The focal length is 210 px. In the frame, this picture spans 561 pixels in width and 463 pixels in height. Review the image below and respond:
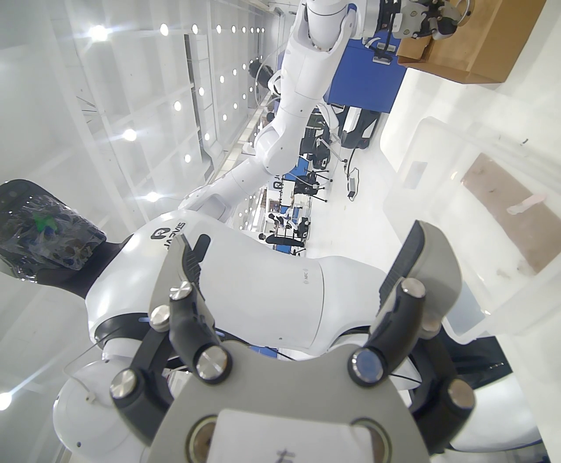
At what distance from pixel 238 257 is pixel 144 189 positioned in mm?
4368

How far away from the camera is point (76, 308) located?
8.423ft

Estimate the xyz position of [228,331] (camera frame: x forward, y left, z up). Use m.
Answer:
(0.390, 0.116, -0.208)

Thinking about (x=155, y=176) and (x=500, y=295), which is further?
(x=155, y=176)

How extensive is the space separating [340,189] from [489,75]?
2.863 m

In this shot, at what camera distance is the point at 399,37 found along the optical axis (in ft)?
1.310

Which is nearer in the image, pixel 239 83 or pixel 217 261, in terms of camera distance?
pixel 217 261

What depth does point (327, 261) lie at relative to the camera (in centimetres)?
52.3

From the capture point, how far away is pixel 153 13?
3.165m

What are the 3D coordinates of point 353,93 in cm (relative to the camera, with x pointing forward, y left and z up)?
(119.7, -37.3, 74.5)

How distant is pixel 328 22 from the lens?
37.4 centimetres

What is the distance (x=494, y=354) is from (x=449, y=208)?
24.8 cm

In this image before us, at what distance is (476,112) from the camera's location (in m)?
0.357

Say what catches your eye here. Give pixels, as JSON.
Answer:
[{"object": "clear tray", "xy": [411, 174]}]

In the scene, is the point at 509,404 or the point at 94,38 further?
the point at 94,38

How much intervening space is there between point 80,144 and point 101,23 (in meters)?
1.703

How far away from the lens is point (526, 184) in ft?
0.879

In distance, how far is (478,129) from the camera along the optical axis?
0.350 m
